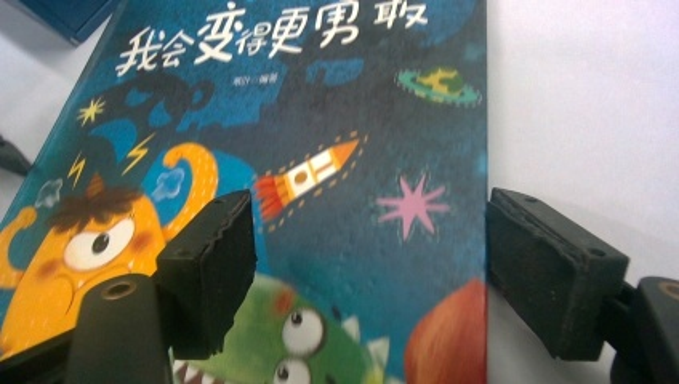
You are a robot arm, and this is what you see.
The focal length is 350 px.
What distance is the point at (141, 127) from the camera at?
Roughly 164 millimetres.
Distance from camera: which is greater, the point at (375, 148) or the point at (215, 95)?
It's the point at (215, 95).
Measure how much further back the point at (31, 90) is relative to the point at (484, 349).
The point at (31, 90) is 147 millimetres farther back.
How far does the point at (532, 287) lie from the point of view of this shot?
74 millimetres from the camera.
